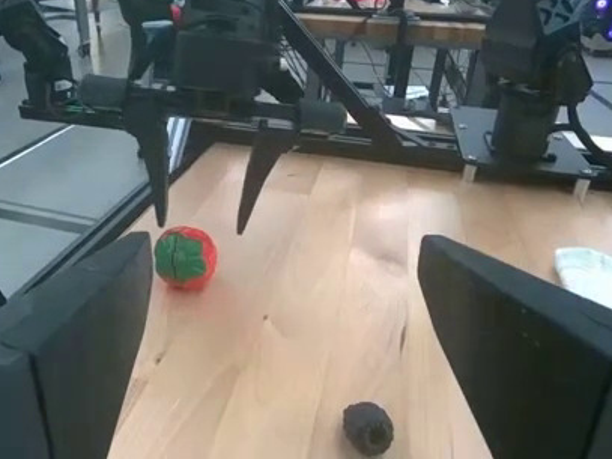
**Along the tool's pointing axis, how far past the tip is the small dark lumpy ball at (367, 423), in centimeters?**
Roughly 7.9 centimeters.

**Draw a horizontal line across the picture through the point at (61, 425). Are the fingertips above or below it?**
In the picture, the fingertips are above the point at (61, 425).

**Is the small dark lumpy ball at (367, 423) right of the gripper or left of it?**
My answer: right.

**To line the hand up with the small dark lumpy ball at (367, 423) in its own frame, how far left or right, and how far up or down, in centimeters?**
Go 5.1 centimeters to the right and 13.2 centimeters down.

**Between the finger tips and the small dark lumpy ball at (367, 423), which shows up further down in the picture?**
In the picture, the small dark lumpy ball at (367, 423) appears further down.

